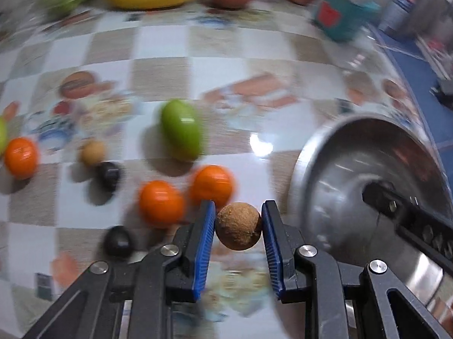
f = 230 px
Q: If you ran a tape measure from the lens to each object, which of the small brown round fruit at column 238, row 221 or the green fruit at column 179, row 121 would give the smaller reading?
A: The small brown round fruit.
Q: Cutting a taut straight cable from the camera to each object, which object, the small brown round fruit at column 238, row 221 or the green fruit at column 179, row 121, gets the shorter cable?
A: The small brown round fruit.
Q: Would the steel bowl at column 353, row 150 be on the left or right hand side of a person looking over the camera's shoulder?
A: Right.
